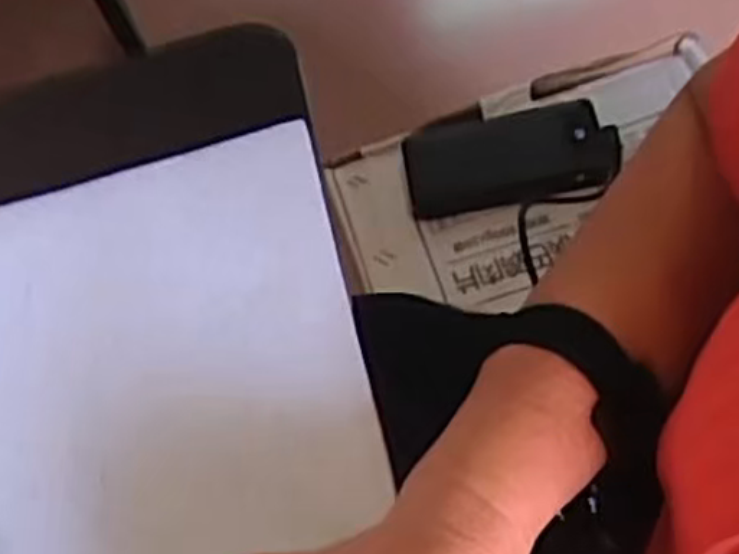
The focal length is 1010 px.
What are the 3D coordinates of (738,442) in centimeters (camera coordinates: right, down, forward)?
(10.8, 4.9, 29.1)

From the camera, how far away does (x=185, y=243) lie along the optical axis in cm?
45.7

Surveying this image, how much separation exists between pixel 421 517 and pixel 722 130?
0.600 feet

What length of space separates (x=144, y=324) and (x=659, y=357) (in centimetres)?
21.6

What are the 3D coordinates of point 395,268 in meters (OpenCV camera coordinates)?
(0.020, -0.006, 0.796)

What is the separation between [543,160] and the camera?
80.7 centimetres

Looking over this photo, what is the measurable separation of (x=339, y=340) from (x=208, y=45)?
197 mm

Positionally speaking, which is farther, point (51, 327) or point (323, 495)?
point (51, 327)

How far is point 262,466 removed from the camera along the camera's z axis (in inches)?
15.45

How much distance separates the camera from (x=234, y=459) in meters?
0.40

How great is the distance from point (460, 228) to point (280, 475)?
1.473ft

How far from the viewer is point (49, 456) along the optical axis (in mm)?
412

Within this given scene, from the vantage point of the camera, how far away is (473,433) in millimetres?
350

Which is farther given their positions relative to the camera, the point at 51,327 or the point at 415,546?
the point at 51,327

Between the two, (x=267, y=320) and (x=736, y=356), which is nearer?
(x=736, y=356)

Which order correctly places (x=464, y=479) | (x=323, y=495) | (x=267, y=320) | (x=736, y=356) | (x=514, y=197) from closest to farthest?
(x=736, y=356) < (x=464, y=479) < (x=323, y=495) < (x=267, y=320) < (x=514, y=197)

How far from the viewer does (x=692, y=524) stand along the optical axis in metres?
0.31

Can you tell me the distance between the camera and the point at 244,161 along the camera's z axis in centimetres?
47.4

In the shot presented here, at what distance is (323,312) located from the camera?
0.42 metres

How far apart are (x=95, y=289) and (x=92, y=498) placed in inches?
3.82

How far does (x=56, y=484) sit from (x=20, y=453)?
23 millimetres

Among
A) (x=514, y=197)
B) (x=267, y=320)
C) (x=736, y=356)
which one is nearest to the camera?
(x=736, y=356)

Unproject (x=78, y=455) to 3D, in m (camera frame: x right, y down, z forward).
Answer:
(-0.118, 0.073, 0.411)
